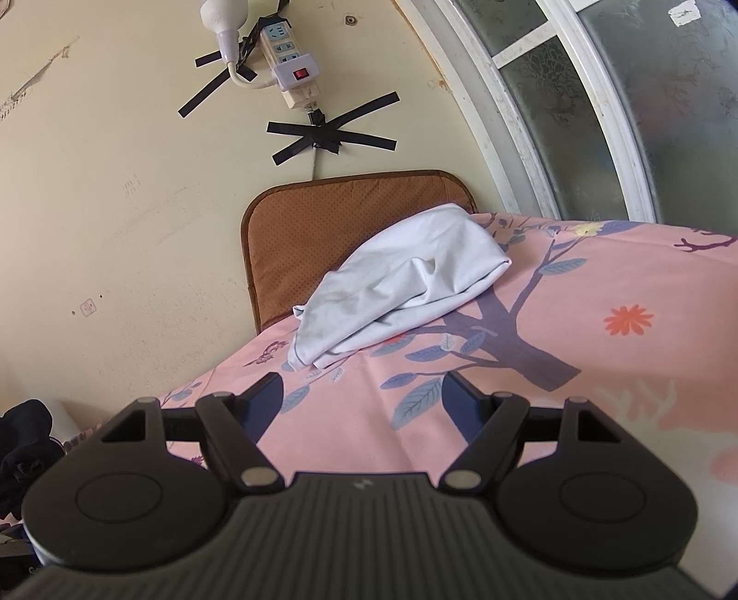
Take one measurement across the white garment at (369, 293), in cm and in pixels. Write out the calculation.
True size ≈ 22.5 cm
Endpoints: (295, 331), (490, 234)
Size in the image = √((490 − 295)² + (331 − 234)²) = 218 px
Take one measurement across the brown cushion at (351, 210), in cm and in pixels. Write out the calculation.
True size ≈ 35.0 cm
Endpoints: (245, 271), (426, 169)
Size in the image = √((426 − 245)² + (271 − 169)²) = 208 px
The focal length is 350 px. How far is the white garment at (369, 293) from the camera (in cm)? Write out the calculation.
Distance = focal length × true size ÷ size in the image = 350 × 22.5 ÷ 218 = 36.1 cm
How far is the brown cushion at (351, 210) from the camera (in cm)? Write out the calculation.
Distance = focal length × true size ÷ size in the image = 350 × 35.0 ÷ 208 = 58.9 cm
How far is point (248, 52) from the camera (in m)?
0.441
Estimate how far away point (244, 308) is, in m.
0.560
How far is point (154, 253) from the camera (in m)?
0.510
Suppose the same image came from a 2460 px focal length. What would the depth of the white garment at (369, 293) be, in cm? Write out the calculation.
Distance = focal length × true size ÷ size in the image = 2460 × 22.5 ÷ 218 = 253.9 cm
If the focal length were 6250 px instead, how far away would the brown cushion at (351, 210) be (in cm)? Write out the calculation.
Distance = focal length × true size ÷ size in the image = 6250 × 35.0 ÷ 208 = 1051.7 cm
